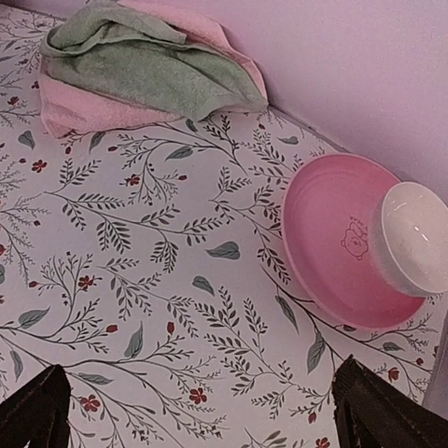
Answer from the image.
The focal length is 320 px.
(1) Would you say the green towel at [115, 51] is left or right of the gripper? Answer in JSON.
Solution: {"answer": "left"}
